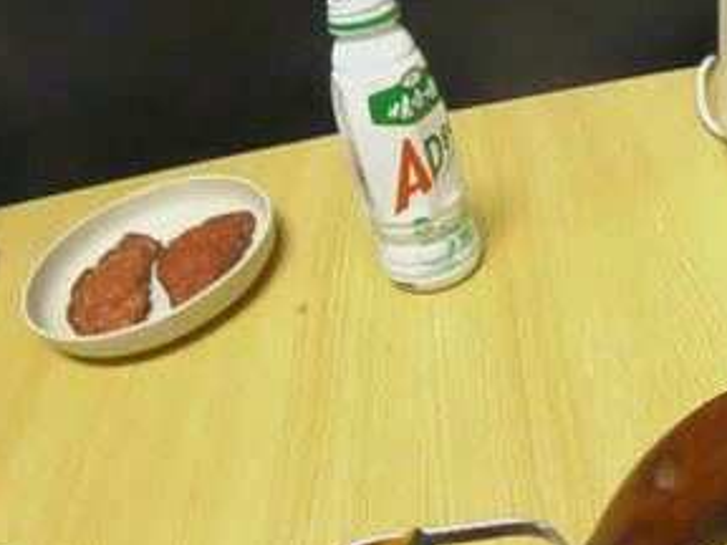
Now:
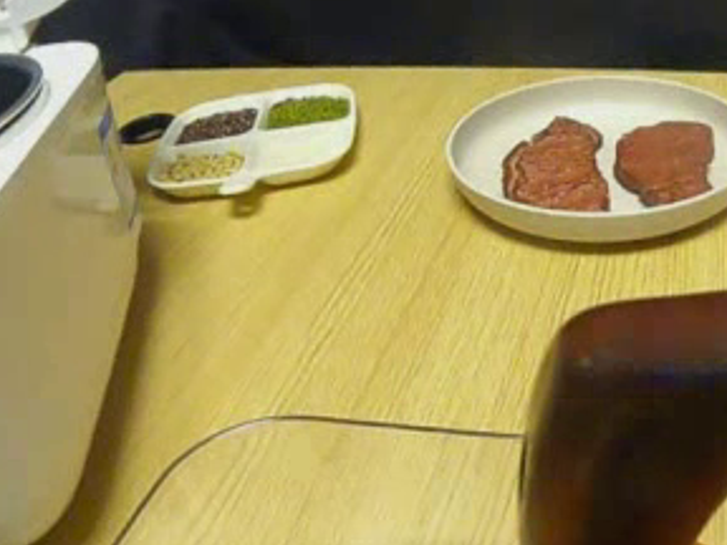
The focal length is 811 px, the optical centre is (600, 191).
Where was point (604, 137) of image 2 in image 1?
[159, 245]
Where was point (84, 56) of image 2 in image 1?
out of view
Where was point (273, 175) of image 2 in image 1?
out of view
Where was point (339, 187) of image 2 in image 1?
out of view
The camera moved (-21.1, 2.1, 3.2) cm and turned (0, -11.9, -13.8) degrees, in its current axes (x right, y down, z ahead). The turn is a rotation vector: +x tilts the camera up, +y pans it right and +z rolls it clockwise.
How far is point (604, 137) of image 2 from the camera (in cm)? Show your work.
Same point in image 1: (159, 245)
Lens distortion: too large to triangulate
Estimated depth ~ 55.8 cm
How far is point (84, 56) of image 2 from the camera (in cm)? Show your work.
Same point in image 1: out of view, so can't triangulate
Estimated depth ~ 34.6 cm
